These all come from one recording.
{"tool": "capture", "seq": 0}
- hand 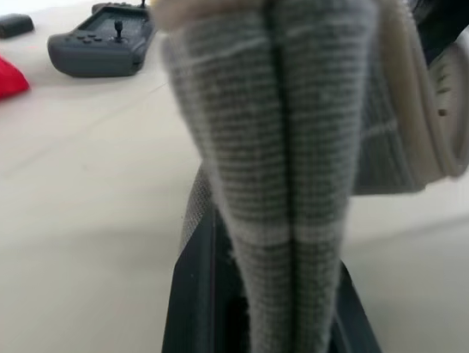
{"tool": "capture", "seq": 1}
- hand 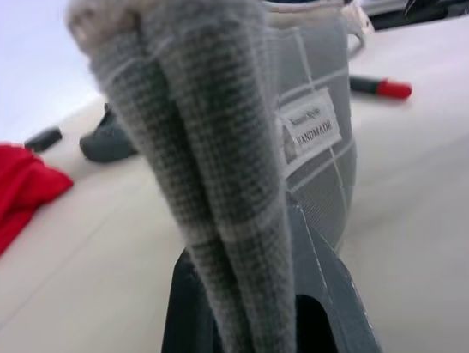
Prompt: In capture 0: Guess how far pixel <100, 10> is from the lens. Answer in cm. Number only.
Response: 47

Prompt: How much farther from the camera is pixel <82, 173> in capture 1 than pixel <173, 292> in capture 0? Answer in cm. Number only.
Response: 38

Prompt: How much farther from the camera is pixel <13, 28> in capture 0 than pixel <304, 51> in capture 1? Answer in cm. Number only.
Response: 36

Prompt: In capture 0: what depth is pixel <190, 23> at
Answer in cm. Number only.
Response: 5

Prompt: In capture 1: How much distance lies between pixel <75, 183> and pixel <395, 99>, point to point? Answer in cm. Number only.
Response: 40

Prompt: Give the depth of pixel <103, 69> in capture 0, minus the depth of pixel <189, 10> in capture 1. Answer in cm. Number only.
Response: 32

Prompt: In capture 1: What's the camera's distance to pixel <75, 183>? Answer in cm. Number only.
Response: 43

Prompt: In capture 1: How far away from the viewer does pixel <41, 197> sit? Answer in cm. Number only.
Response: 38

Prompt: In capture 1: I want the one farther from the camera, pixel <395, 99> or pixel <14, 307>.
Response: pixel <395, 99>

